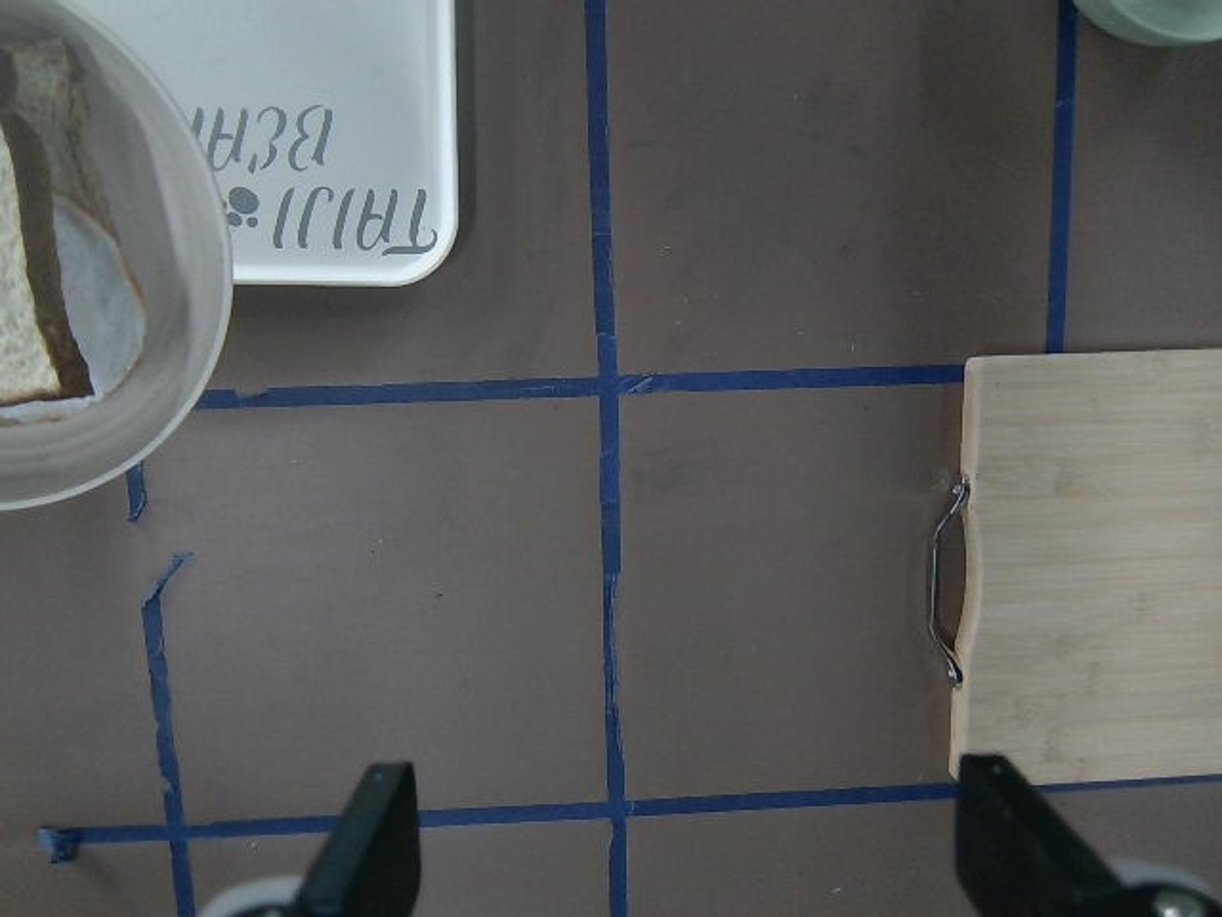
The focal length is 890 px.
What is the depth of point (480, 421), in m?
0.460
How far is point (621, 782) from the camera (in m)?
0.495
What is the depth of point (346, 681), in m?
0.477
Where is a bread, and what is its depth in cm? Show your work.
Pixel: (41, 354)
Edges: (46, 155), (46, 398)
Apparent span = 398 - 155 = 243 px
Physical span ≈ 7.7 cm
Depth = focal length × physical span / apparent span = 890 × 7.7 / 243 = 28.2 cm
